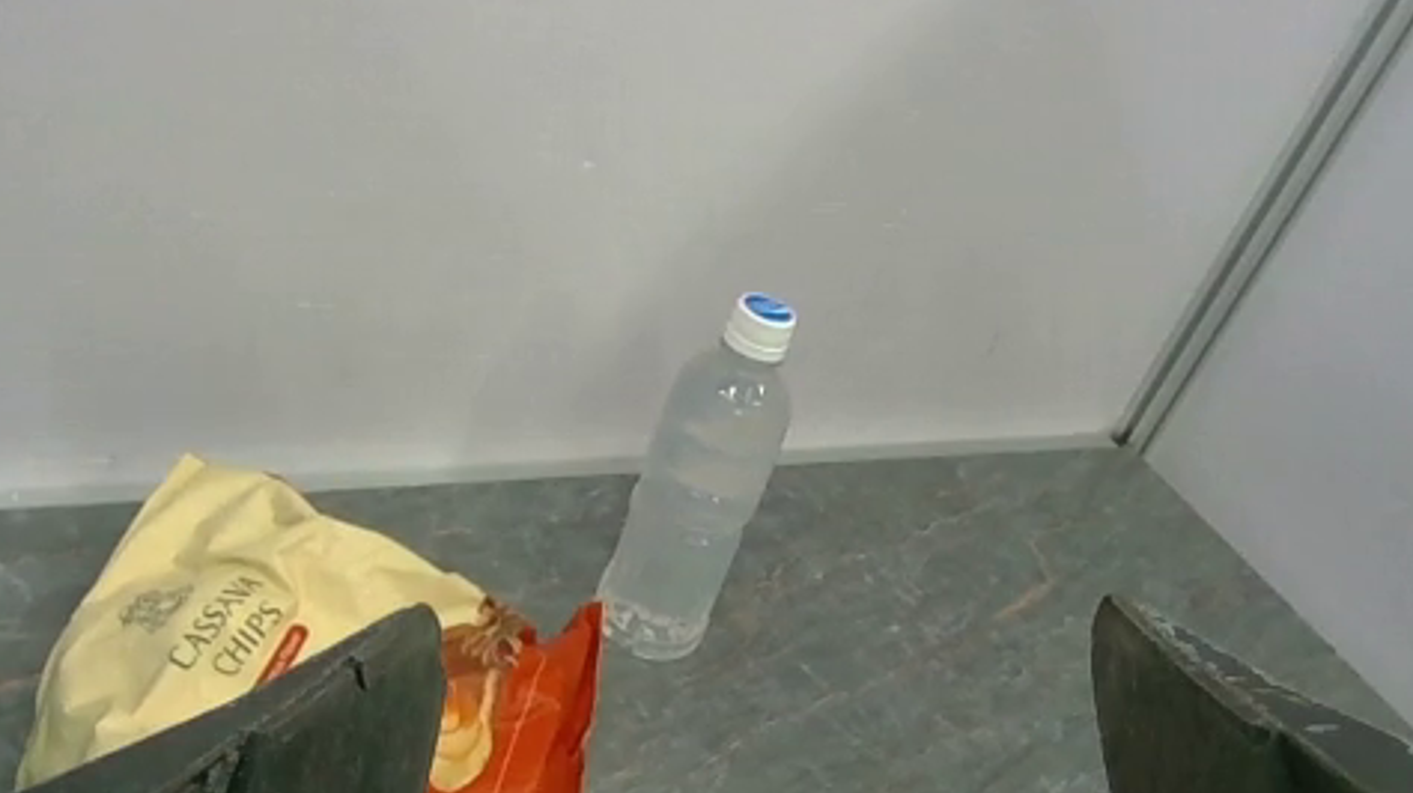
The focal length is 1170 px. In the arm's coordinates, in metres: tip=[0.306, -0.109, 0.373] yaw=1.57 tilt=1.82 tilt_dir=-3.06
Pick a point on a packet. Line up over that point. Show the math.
Packet: pixel (231, 585)
Where the gripper would land: below the picture
Gap right in the picture ≈ -0.163 m
Gap up in the picture ≈ 0.286 m
Picture right, in the arm's axes = (cos(yaw), sin(yaw)) = (cos(1.57), sin(1.57)) = (0.001, 1.000)
Picture up, in the arm's axes = (-sin(yaw), cos(yaw)) = (-1.000, 0.001)
Move = gap right · picture right + gap up · picture up = -0.163 · (0.001, 1.000) + 0.286 · (-1.000, 0.001) = (-0.286, -0.163) m
Target = tip + move = (0.306, -0.109) + (-0.286, -0.163) = (0.020, -0.272) m
Length of the move = √((-0.286)² + (-0.163)²) = 0.329 m
Lined up already (within 0.02 m)? 0.329 ≥ 0.02, so no
